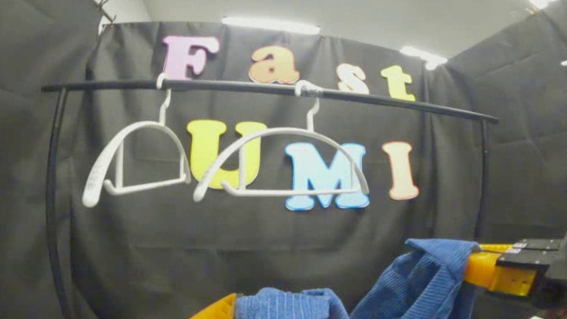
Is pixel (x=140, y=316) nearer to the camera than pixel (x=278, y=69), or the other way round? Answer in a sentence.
Pretty sure it's pixel (x=140, y=316).
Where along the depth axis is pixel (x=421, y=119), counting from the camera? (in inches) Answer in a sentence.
The depth is 48.3 in.
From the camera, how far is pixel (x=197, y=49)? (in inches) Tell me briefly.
Estimated at 46.6 in.
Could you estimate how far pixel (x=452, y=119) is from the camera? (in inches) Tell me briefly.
Roughly 47.9 in.
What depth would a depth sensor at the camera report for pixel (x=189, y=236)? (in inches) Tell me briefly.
Depth: 35.3 in.
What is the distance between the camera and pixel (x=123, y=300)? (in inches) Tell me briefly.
Close to 30.2 in.
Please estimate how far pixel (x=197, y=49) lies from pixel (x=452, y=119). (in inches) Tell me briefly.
About 54.3 in apart.
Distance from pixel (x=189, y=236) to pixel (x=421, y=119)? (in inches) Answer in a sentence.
They're about 47.8 in apart.
